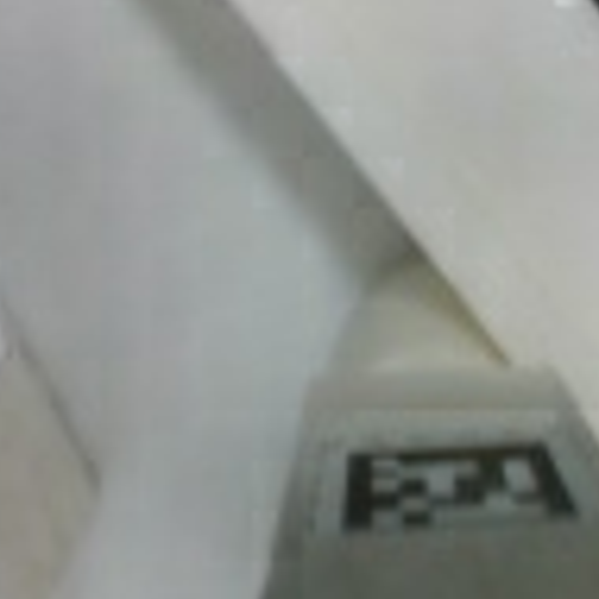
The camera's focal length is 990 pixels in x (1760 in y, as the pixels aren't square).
Q: Would you say pixel (110,570) is behind pixel (564,375), depth-wise, from the camera's view? Write 1 for yes and 0 for no.
A: 1
Q: Determine whether pixel (545,179) is positioned at a distance of less than 6 centimetres from the camera. Write 1 for yes and 0 for no.
A: 0
Q: Could you check if pixel (400,280) is closer to the camera than 8 centimetres? Write 1 for yes and 0 for no.
A: 0
